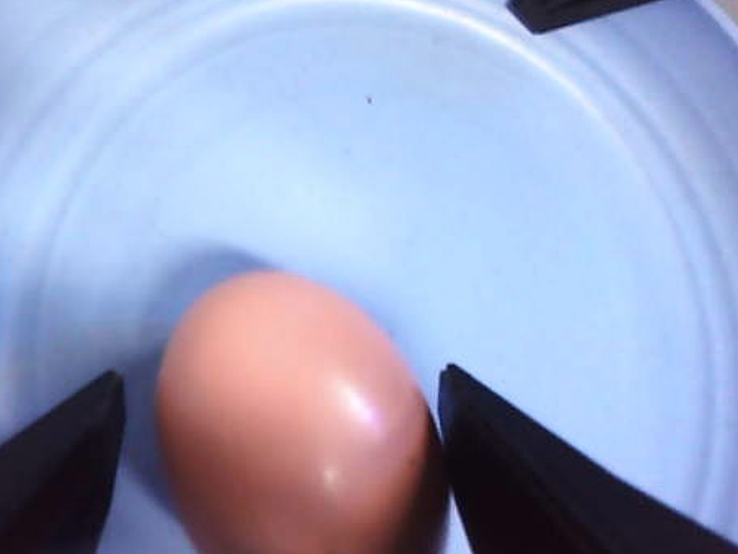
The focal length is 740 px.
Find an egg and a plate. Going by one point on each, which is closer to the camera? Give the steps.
Egg: pixel (302, 453), depth ≈ 10.8 cm
Plate: pixel (251, 56), depth ≈ 17.5 cm
Compare the depths: 10.8 < 17.5
Closer to the camera: egg
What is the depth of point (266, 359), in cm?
11.5
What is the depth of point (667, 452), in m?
0.170
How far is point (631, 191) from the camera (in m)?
0.183
